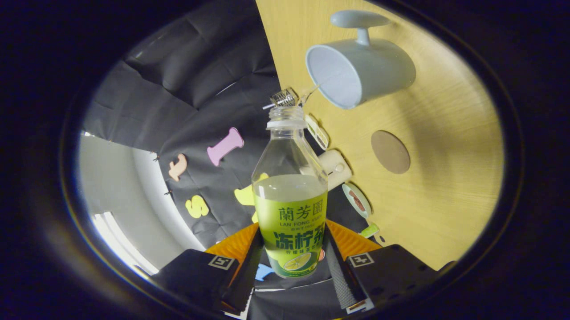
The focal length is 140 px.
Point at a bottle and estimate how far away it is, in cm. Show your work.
Pixel: (290, 174)
Edge pixels: (254, 191), (327, 189)
Size in the image = sqrt((327 - 254)**2 + (191 - 189)**2) = 73 px
Actual size ~ 5.7 cm
Distance from the camera = focal length * actual size / size in the image = 140 * 5.7 / 73 = 10.9 cm
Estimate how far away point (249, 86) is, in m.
0.75
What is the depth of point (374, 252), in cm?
6.4
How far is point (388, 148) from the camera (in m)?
0.22
